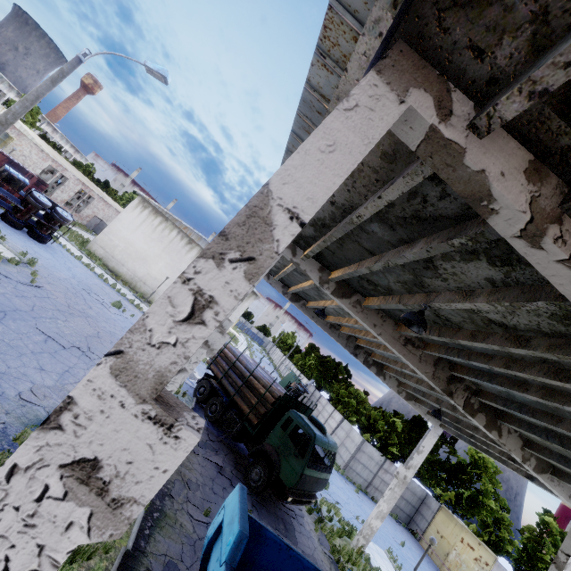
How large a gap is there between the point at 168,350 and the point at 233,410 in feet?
47.2

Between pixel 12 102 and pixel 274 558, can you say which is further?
pixel 12 102

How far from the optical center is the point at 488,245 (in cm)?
356

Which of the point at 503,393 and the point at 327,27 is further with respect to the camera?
the point at 503,393

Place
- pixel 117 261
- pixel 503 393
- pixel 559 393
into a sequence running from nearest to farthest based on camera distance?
pixel 559 393
pixel 503 393
pixel 117 261

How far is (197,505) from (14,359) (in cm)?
731

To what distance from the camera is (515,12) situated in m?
1.74

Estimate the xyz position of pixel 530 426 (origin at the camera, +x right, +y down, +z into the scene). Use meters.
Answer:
(6.71, 3.85, 7.82)

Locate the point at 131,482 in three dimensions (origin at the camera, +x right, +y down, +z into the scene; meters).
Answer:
(-0.89, 1.14, 1.66)

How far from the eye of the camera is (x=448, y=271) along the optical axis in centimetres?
460

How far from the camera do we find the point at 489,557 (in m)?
21.1

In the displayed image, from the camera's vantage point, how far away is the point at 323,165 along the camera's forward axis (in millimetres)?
1994

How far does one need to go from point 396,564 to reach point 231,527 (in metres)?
20.1

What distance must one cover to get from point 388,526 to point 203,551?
25687 millimetres

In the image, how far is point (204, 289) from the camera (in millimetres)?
1802

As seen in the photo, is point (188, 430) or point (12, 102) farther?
point (12, 102)

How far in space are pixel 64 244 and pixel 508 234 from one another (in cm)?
2981

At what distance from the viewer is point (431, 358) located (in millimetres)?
8531

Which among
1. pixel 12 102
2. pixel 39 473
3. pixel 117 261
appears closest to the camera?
pixel 39 473

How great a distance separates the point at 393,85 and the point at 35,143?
40.7 meters

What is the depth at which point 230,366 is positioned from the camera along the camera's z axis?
1605 centimetres

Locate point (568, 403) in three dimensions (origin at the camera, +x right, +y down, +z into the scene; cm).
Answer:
(549, 229, 553)

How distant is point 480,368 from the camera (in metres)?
7.62
